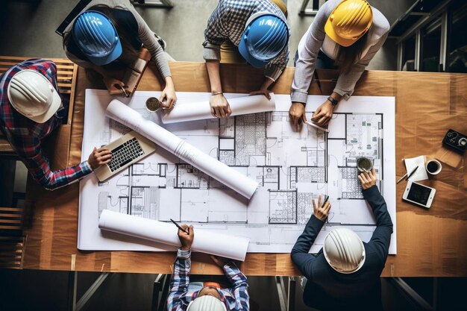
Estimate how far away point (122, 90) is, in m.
1.484
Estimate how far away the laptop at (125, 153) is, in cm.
150.8
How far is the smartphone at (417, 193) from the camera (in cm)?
150.0
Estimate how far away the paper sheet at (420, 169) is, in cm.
150.6
